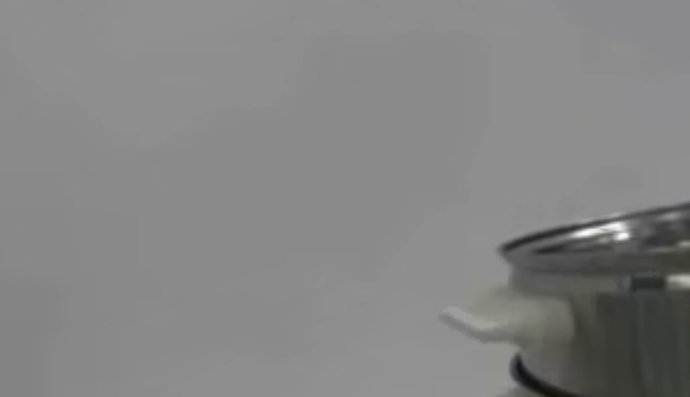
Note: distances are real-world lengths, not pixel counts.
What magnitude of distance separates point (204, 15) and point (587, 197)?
406 millimetres

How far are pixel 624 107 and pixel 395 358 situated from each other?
1.073 ft

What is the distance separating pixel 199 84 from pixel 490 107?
0.277 metres

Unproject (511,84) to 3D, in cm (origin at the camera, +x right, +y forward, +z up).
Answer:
(15.6, 74.4, 10.7)

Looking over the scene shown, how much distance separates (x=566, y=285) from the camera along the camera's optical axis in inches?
13.71

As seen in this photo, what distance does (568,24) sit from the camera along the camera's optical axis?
0.748 meters

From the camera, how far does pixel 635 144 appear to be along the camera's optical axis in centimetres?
75.7

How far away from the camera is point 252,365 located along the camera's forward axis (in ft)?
2.391

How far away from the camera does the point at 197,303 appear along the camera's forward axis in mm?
721

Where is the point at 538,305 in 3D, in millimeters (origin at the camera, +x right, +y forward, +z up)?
(89, 356, -50)

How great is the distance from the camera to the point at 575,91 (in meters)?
0.750

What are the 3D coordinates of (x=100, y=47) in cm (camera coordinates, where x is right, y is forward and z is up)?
(-22.9, 70.6, 14.0)

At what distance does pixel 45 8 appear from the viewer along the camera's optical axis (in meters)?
0.700

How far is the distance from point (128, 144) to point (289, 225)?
171 millimetres

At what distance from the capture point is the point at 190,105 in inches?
28.16

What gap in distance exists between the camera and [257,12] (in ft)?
2.360

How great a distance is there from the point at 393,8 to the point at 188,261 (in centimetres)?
30.8

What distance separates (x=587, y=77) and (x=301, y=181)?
291 millimetres
